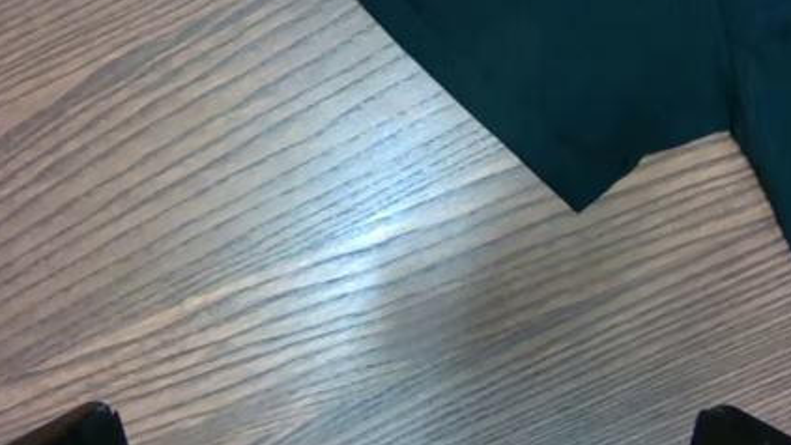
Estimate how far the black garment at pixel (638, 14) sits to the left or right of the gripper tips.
0.102 metres to the right.

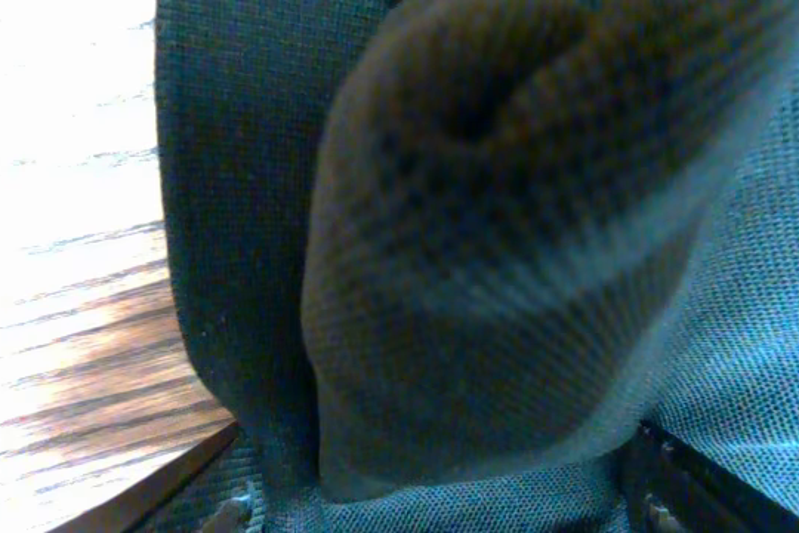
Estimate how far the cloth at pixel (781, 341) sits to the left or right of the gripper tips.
0.057 metres to the right.

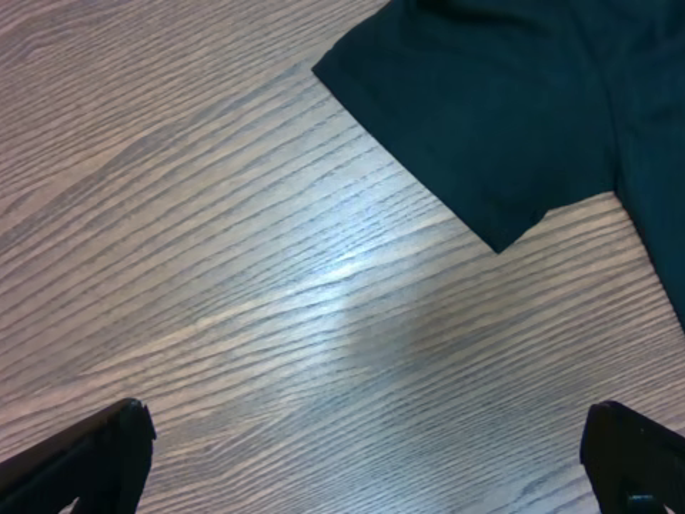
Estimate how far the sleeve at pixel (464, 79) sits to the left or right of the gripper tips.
0.056 metres to the right.

